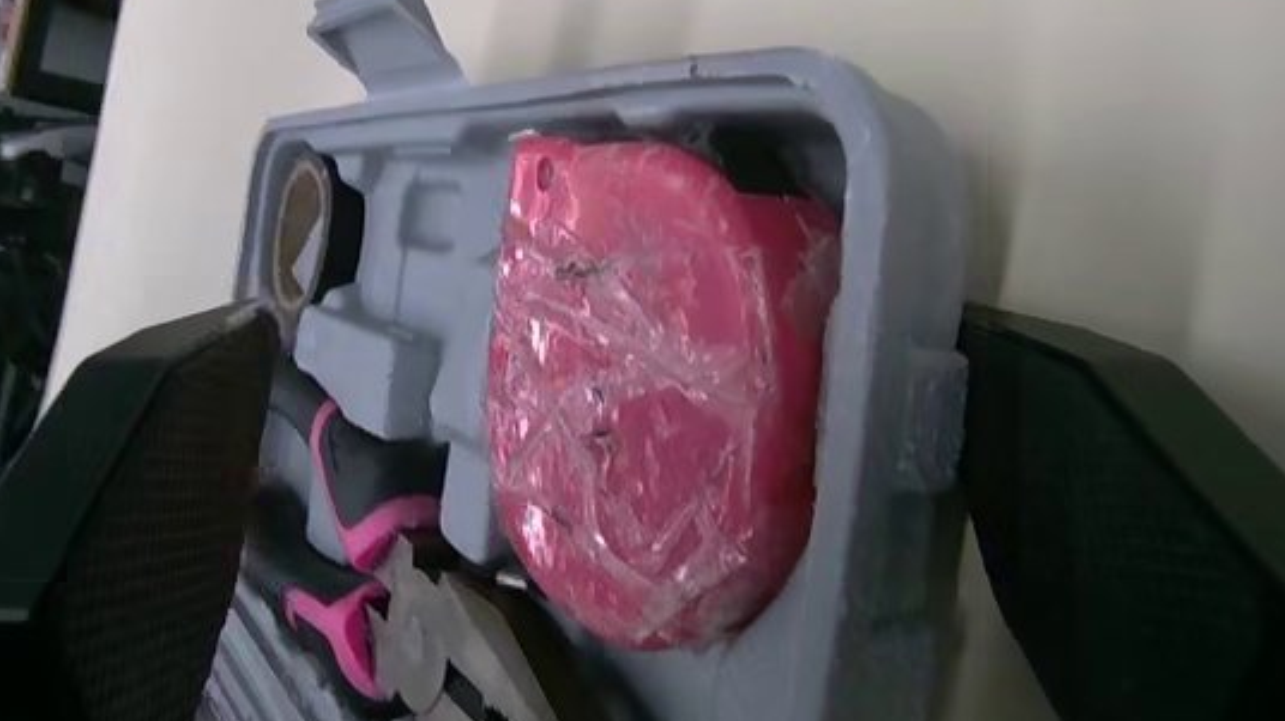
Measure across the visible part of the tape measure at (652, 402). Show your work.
True size ~ 5.6 cm
Edge pixels: (627, 648), (680, 146)
Size in the image = sqrt((680 - 627)**2 + (648 - 146)**2) = 505 px
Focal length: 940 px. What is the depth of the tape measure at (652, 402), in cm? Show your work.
Depth = focal length * true size / size in the image = 940 * 5.6 / 505 = 10.4 cm
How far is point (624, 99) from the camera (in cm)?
11.5
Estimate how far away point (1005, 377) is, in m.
0.09
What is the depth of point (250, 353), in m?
0.09
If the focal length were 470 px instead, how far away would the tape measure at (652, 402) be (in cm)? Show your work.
Depth = focal length * true size / size in the image = 470 * 5.6 / 505 = 5.2 cm
